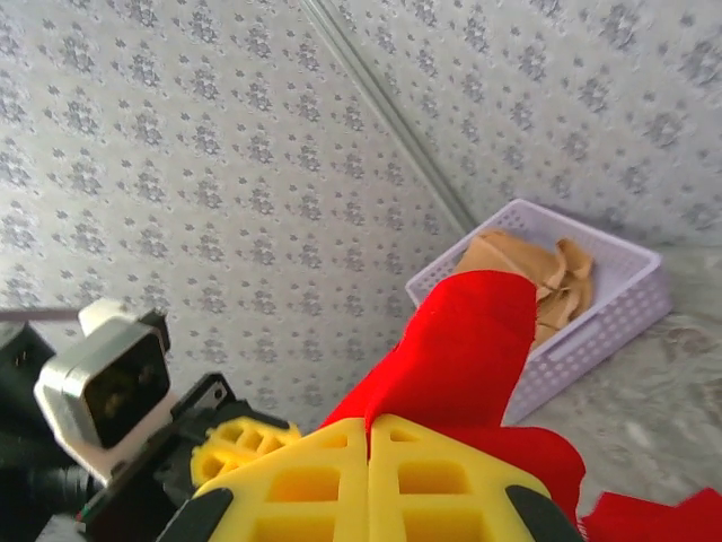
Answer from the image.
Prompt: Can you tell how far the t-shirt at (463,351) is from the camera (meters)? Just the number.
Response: 0.102

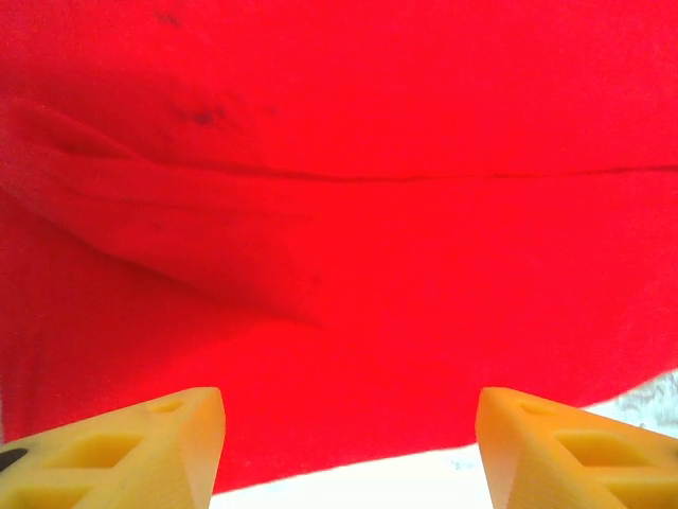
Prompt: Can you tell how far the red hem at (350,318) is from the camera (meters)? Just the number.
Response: 0.170

